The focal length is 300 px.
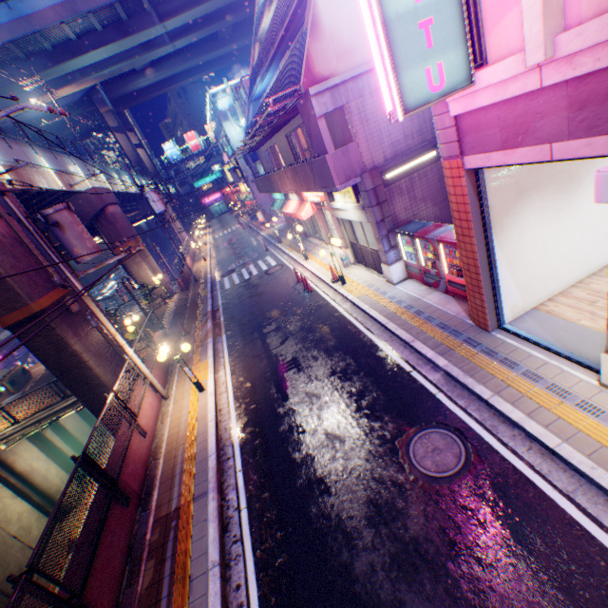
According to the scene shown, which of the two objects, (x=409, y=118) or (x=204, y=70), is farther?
(x=204, y=70)

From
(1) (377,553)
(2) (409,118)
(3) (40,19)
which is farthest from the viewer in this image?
(3) (40,19)

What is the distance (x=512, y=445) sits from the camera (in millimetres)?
5684

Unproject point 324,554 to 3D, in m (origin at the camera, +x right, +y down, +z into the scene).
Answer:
(0.36, 4.44, 5.39)

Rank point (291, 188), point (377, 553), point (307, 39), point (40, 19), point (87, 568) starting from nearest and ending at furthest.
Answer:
point (377, 553) < point (87, 568) < point (307, 39) < point (291, 188) < point (40, 19)

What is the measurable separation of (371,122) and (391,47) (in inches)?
246

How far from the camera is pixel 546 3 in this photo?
3609 mm

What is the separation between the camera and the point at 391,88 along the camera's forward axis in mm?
4512

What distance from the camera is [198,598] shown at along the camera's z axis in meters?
5.39

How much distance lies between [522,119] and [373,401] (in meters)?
6.45

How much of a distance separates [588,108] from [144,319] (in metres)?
23.8

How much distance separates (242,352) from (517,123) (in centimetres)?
1112

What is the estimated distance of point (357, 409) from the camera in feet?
25.7

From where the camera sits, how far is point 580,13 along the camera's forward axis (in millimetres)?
3564

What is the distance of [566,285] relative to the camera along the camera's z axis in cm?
827

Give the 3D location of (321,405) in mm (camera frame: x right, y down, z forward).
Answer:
(490, 2821, 8477)

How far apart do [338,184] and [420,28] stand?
6098 mm

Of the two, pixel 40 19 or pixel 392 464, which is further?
pixel 40 19

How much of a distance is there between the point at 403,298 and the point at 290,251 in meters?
13.1

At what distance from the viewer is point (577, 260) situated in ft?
26.5

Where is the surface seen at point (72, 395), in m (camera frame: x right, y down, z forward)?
(-11.54, 4.57, 15.16)

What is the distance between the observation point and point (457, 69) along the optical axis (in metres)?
4.63

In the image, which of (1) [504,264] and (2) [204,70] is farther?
(2) [204,70]
